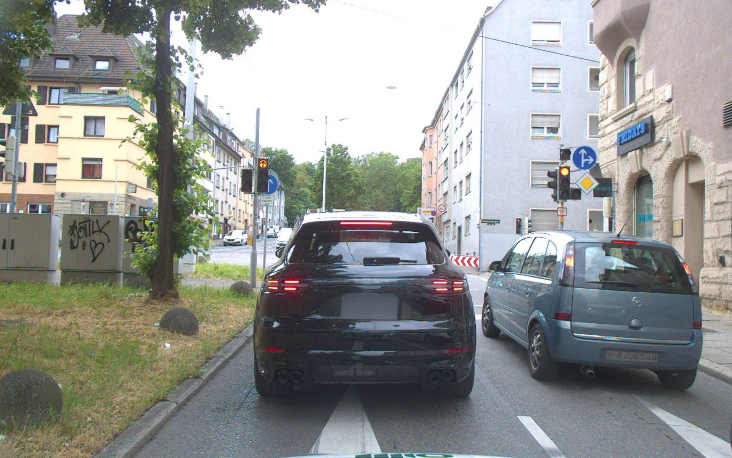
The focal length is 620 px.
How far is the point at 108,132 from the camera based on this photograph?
1824 inches

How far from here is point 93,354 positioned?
6.23m

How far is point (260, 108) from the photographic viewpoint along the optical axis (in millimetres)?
15859

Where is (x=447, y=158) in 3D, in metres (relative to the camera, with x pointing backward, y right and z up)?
(-52.47, 6.46, 5.38)

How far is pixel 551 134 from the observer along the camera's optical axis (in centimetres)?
3658

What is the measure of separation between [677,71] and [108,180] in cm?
4180

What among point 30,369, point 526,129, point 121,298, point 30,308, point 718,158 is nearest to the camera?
point 30,369

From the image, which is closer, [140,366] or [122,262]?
[140,366]

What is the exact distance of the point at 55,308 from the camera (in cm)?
890

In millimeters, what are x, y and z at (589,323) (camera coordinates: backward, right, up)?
(-6210, 2193, -941)

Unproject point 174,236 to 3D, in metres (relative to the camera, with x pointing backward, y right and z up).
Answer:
(-10.01, -3.21, -0.17)

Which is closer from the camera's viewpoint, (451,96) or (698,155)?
(698,155)

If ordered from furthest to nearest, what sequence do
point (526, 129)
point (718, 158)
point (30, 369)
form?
point (526, 129), point (718, 158), point (30, 369)

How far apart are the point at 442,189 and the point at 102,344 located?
51987 mm

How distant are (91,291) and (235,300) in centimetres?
236

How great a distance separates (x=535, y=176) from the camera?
36.4 meters

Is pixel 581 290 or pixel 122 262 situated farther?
pixel 122 262

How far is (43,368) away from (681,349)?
19.7ft

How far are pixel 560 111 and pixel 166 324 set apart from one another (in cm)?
3283

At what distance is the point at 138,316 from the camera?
8.87 m

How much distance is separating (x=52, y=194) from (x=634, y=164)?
153 feet

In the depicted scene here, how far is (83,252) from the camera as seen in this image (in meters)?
12.3

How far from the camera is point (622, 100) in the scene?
55.7 ft
